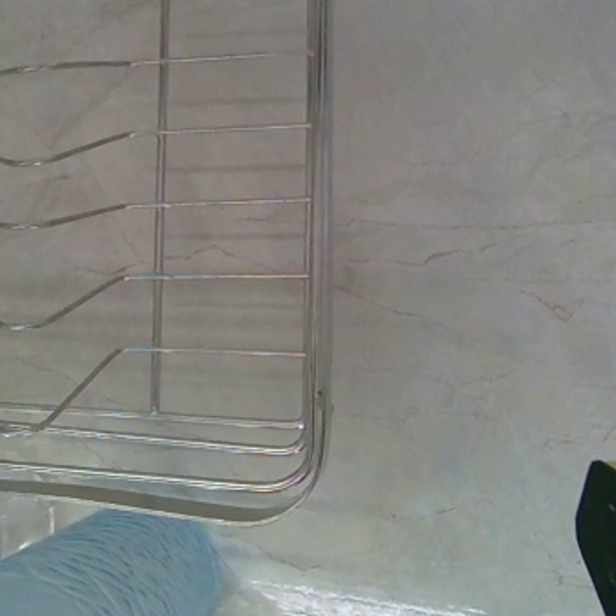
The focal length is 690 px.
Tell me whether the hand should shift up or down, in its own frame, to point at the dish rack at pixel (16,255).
For pointing at the dish rack at pixel (16,255), the required vertical shift in gripper coordinates is down.

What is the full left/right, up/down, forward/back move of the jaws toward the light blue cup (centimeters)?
Reaching the light blue cup means the fingers travel 3.6 cm left, 12.4 cm down and 7.9 cm forward.

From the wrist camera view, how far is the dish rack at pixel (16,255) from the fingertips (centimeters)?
The distance separating the dish rack from the fingertips is 26.4 cm.

